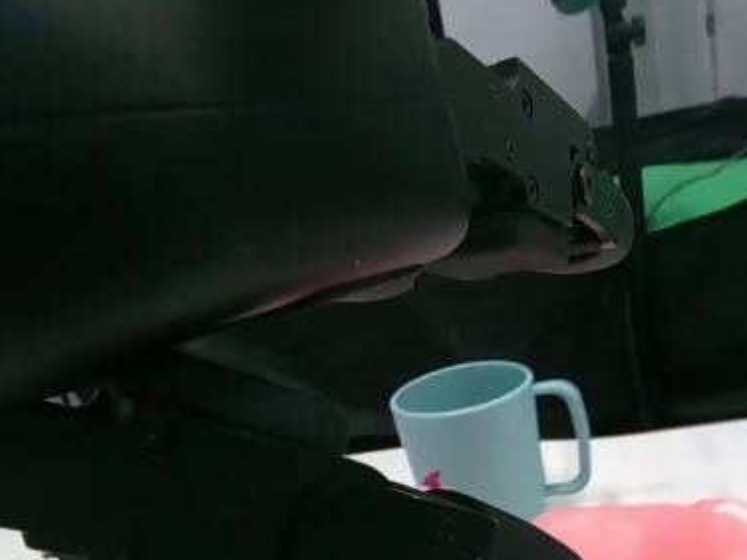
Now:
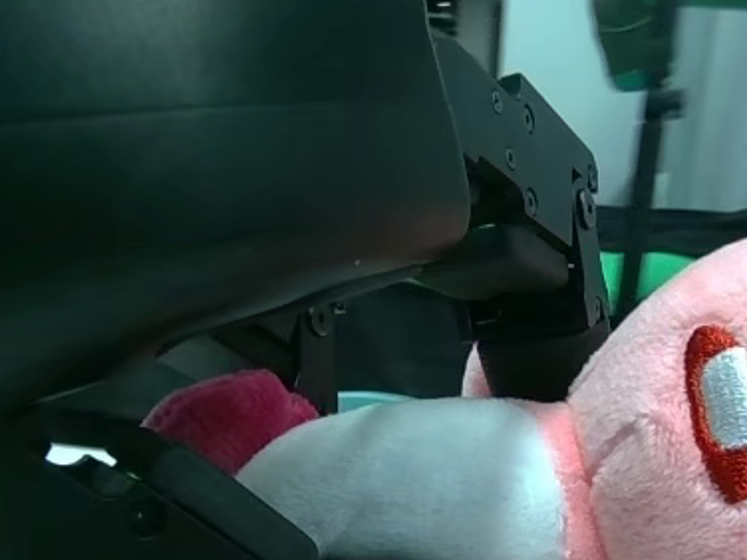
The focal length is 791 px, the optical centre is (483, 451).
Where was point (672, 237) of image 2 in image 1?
[658, 146]
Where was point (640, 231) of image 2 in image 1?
[630, 151]
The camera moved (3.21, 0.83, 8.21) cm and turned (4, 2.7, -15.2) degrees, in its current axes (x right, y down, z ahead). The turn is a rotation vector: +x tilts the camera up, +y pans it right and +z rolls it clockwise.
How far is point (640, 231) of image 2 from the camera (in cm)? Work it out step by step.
In image 1: (630, 151)
Lens distortion: small
Corrected for the turn = (630, 151) rotated by (-4, -2.7, 15.2) degrees = (653, 257)
Shift in y = 257 - 231 = 26 px
Pixels from centre = 257 - 451 = -194 px
Depth = (focal length * move down - pixels from centre * move ahead) / shift = (791 * 0.83 - (-194) * 8.21) / 26 = (656.53 - (-1592.74)) / 26 = 2249.27 / 26 = 86.5 cm
